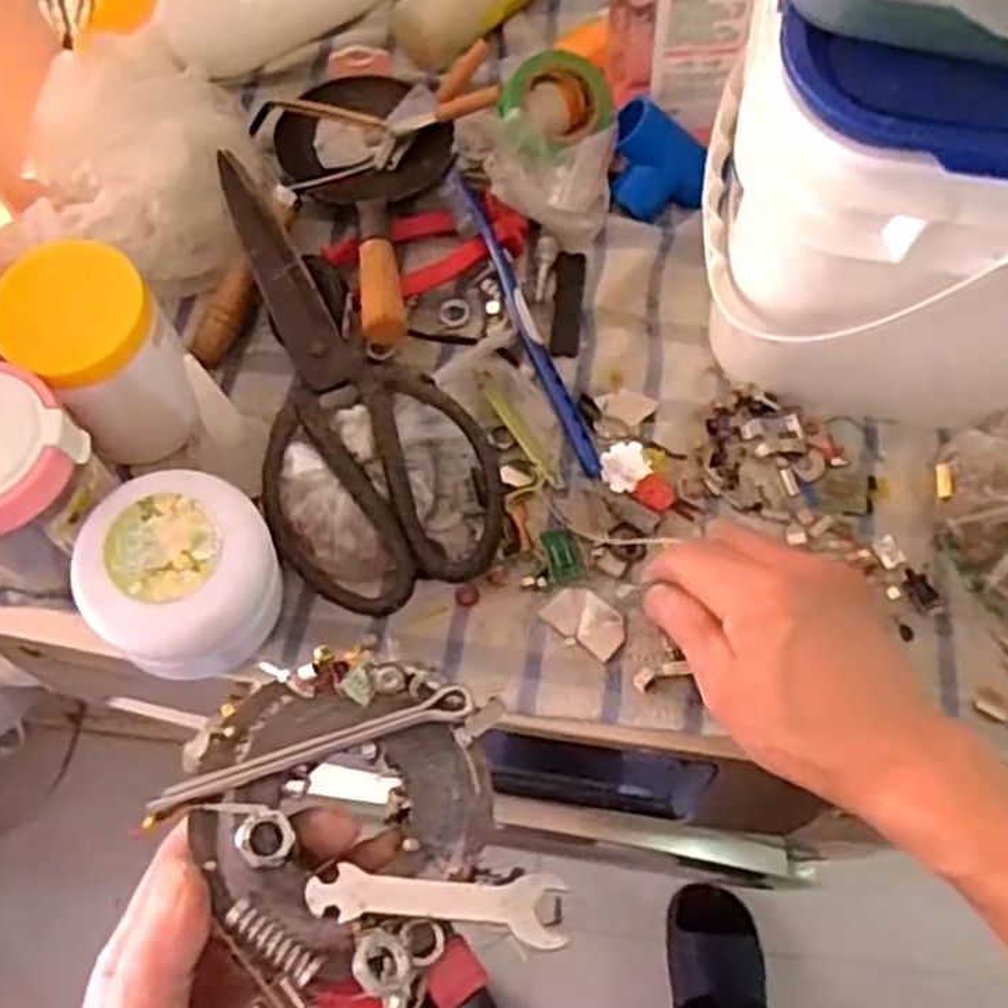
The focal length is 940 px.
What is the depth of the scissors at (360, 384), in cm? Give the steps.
Opposite edges: (220, 182), (504, 492)
True size parallel to the image plane ≈ 21.2 cm
Apparent size = √((504 - 220)² + (492 - 182)²) = 420 px
Distance from the camera = focal length · true size / apparent size = 940 · 21.2 / 420 = 47.4 cm
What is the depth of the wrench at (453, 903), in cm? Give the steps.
Opposite edges: (306, 883), (558, 913)
True size parallel to the image plane ≈ 8.1 cm
Apparent size = √((558 - 306)² + (913 - 883)²) = 254 px
Distance from the camera = focal length · true size / apparent size = 940 · 8.1 / 254 = 30.0 cm
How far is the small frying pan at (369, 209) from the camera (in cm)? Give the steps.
Opposite edges: (279, 113), (397, 345)
True size parallel to the image plane ≈ 14.2 cm
Apparent size = √((397 - 279)² + (345 - 113)²) = 260 px
Distance from the camera = focal length · true size / apparent size = 940 · 14.2 / 260 = 51.3 cm
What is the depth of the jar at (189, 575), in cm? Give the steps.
Opposite edges: (69, 579), (283, 579)
True size parallel to the image plane ≈ 9.8 cm
Apparent size = 283 - 69 = 214 px
Distance from the camera = focal length · true size / apparent size = 940 · 9.8 / 214 = 43.0 cm
